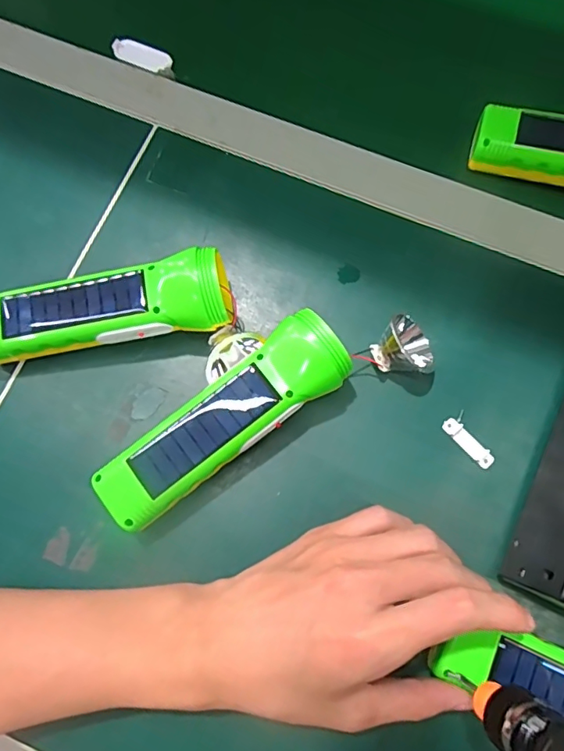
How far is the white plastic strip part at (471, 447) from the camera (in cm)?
32.3
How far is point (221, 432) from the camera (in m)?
0.29
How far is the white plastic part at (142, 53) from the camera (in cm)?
40.6
